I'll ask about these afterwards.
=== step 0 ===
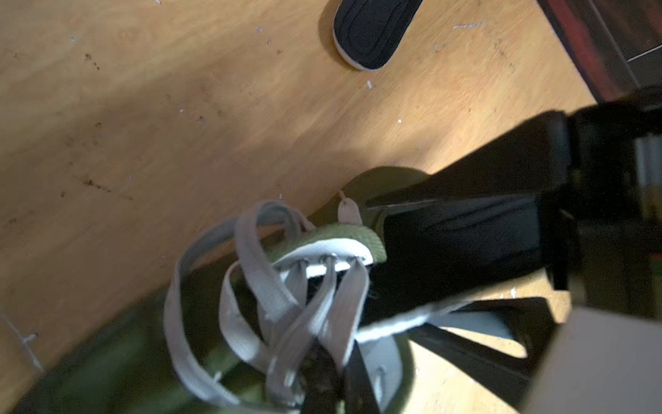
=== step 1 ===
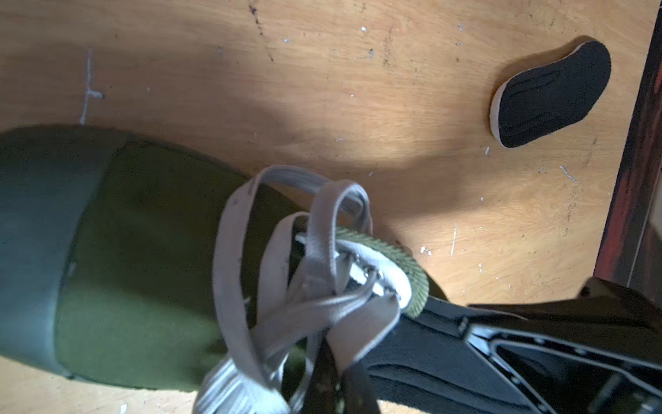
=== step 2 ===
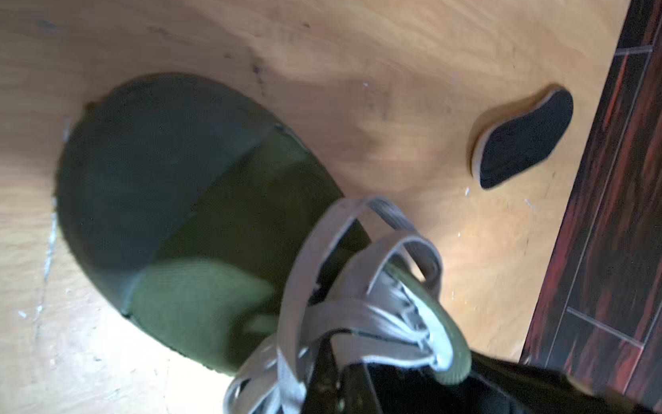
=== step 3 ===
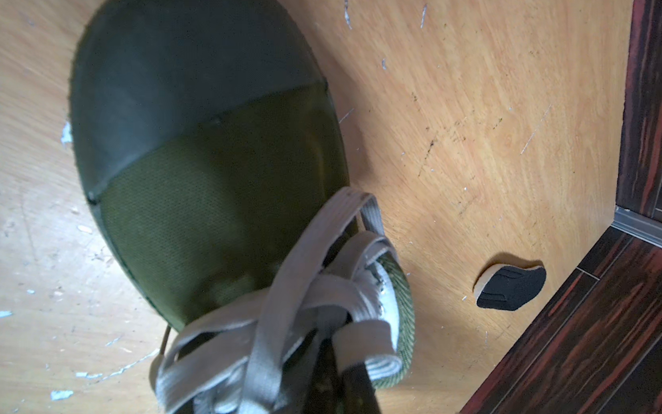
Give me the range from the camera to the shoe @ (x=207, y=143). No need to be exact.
0.10 metres
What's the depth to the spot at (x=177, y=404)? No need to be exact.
0.08 metres
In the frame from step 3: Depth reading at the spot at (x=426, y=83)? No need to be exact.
0.17 metres
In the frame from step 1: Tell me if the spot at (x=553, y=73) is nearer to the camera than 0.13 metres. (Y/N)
N
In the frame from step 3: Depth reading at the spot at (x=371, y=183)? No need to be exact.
0.18 metres
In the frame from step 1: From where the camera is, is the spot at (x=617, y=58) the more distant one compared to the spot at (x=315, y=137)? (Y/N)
Y
